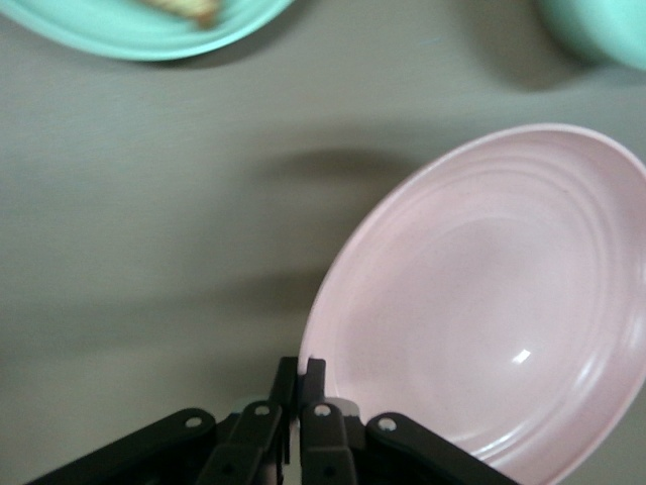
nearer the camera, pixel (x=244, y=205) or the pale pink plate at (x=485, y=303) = The pale pink plate at (x=485, y=303)
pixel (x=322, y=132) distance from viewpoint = 23.2 cm
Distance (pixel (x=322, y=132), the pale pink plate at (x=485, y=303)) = 13.2 cm
